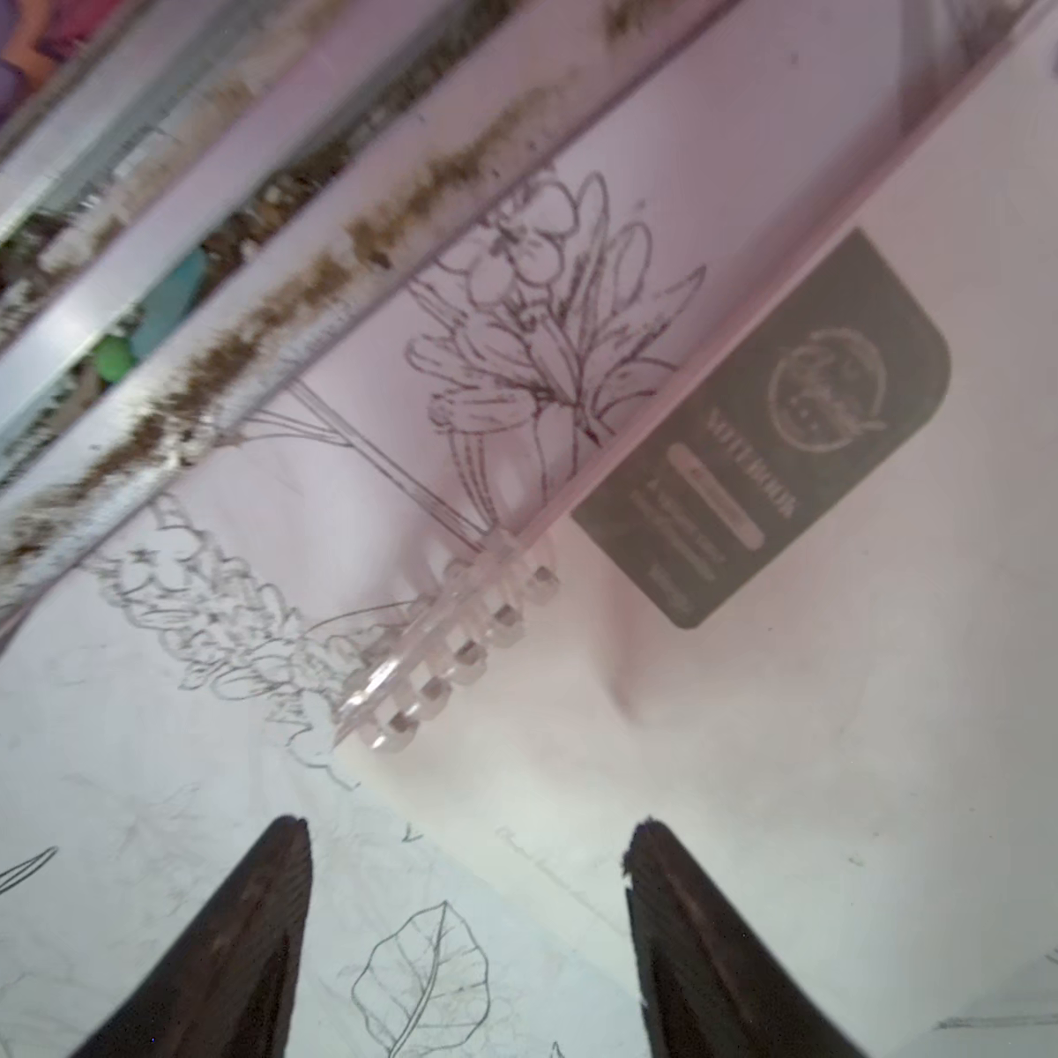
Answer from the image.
[request] In a photo editor, should I drag the leaf at pixel (422, 986) left or right to bring it horizontally closer to the grey label at pixel (828, 387)?
[reply] right
[request] A box must be placed so both the grey label at pixel (828, 387) and the leaf at pixel (422, 986) are to its left in the image. Which one should it sit just beside, the grey label at pixel (828, 387) or the leaf at pixel (422, 986)?
[reply] the grey label
[request] Reading the picture downward from its upper edge, which comes last, the grey label at pixel (828, 387) or the leaf at pixel (422, 986)?
[reply] the leaf
